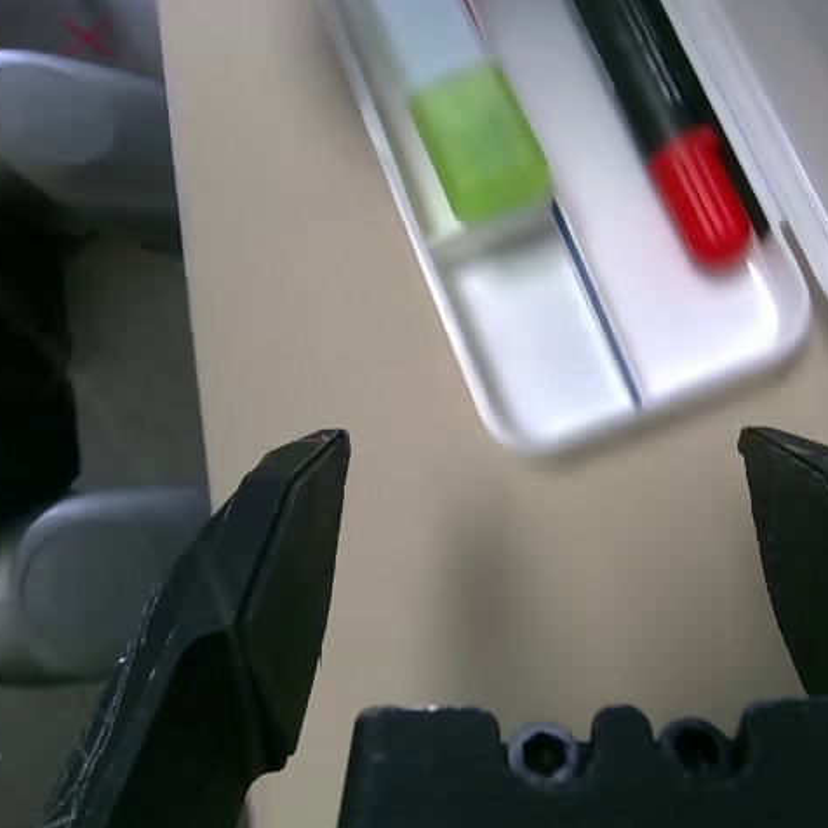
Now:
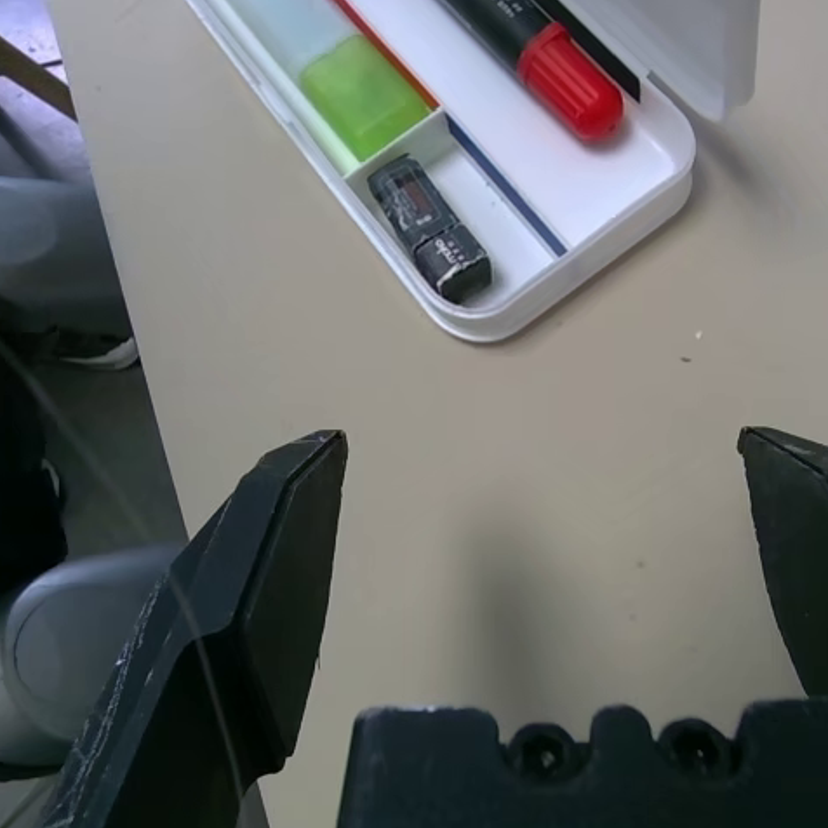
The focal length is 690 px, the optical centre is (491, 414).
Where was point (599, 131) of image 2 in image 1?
[716, 260]
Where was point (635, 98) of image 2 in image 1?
[760, 237]
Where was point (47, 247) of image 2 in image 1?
[100, 158]
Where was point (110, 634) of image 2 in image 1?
[111, 576]
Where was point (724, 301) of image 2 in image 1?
hidden
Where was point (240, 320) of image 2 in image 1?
[302, 369]
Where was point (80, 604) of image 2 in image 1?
[87, 541]
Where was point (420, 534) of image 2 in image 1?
[445, 641]
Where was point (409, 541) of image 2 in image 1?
[433, 646]
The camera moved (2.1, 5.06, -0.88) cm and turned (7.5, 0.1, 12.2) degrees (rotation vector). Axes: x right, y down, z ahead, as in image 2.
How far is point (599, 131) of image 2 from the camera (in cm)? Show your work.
Same point in image 1: (716, 260)
Lens distortion: small
Corrected for the turn = (716, 260) rotated by (-7.5, -0.1, -12.2) degrees = (682, 310)
Parallax in y = 310 − 131 = 179 px
Pixels from centre = 310 − 414 = -104 px
Depth = (focal length × move down − pixels from centre × move ahead) / parallax = (690 × 5.06 − (-104) × (-0.88)) / 179 = (3491.4 − 91.52) / 179 = 3399.88 / 179 = 19.0 cm
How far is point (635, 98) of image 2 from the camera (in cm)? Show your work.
Same point in image 1: (760, 237)
Lens distortion: small
Corrected for the turn = (760, 237) rotated by (-7.5, -0.1, -12.2) degrees = (718, 279)
Parallax in y = 279 − 98 = 181 px
Pixels from centre = 279 − 414 = -135 px
Depth = (focal length × move down − pixels from centre × move ahead) / parallax = (690 × 5.06 − (-135) × (-0.88)) / 181 = (3491.4 − 118.8) / 181 = 3372.6 / 181 = 18.6 cm
